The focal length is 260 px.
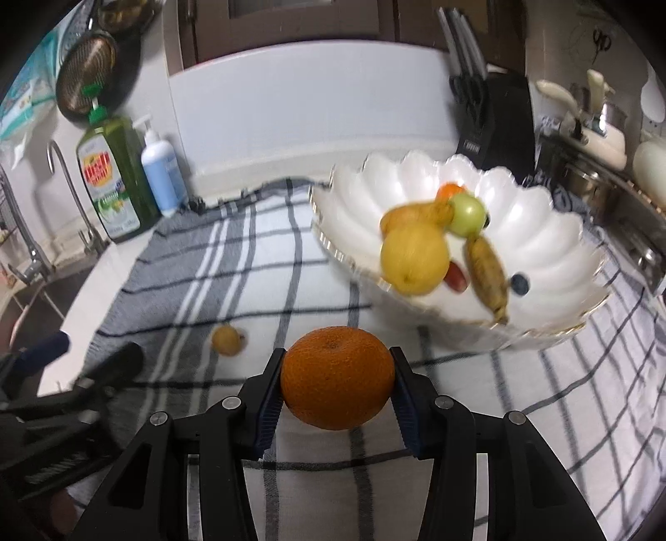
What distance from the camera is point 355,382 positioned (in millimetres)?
87

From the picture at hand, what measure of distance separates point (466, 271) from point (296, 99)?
37.3cm

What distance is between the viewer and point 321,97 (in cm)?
34.6

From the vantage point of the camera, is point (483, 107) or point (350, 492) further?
point (483, 107)

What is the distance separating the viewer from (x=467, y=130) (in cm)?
35.3

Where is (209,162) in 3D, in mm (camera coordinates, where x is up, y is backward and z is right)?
(227, -389, -231)

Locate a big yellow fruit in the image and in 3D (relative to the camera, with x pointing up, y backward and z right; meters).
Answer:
(414, 258), at (0.019, -0.172, 0.054)

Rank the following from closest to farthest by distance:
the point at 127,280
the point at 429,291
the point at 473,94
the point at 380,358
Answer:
the point at 380,358
the point at 429,291
the point at 127,280
the point at 473,94

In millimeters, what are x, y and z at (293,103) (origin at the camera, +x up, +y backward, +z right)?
(305, -347, -72)

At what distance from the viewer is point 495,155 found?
32.9 centimetres

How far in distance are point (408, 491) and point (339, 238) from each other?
195 mm

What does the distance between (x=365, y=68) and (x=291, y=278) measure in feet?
1.235

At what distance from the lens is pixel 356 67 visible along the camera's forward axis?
31.1 cm

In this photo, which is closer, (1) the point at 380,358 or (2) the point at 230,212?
(1) the point at 380,358

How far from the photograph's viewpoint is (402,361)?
10.2 cm

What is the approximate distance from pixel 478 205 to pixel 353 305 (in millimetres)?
166

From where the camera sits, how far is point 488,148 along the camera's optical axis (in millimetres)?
320

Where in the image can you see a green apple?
(468, 214)

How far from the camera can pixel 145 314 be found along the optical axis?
0.213 m
